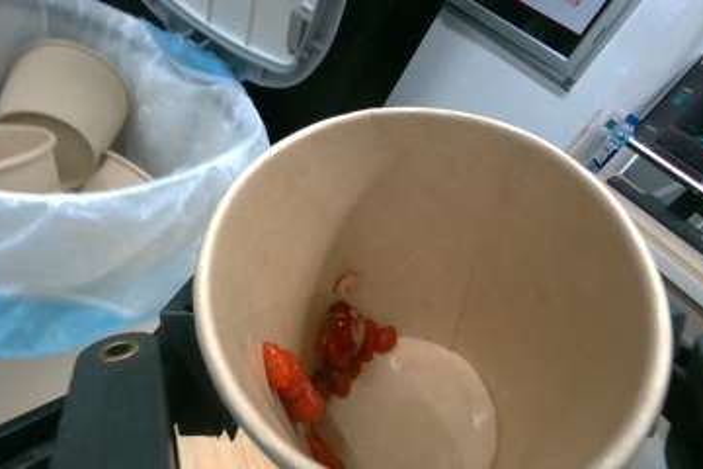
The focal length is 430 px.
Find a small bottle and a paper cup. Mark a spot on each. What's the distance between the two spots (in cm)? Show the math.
Small bottle: pixel (625, 131), depth ~ 131.5 cm
Paper cup: pixel (65, 92), depth ~ 24.9 cm
Gap across the image ~ 102.1 cm
Depth gap = 131.5 - 24.9 = 106.6 cm
Straight-line distance = sqrt(gap across the image**2 + depth gap**2) = sqrt(102.1**2 + 106.6**2) = 147.6 cm
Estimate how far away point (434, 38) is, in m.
1.562
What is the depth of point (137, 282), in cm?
21.4
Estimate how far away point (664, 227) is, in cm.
131.8
